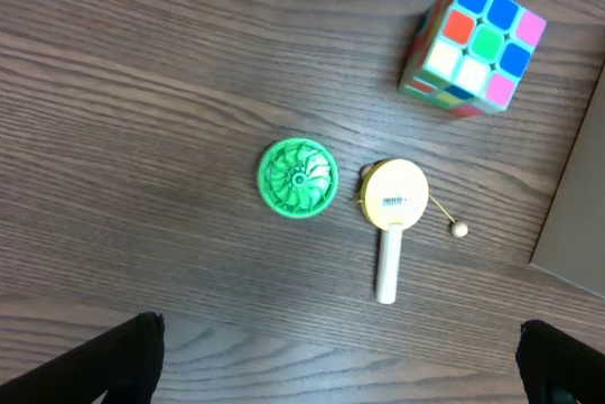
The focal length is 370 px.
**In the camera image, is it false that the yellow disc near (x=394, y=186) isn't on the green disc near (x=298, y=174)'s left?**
no

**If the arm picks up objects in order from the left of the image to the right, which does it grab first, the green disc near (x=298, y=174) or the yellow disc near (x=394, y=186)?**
the green disc

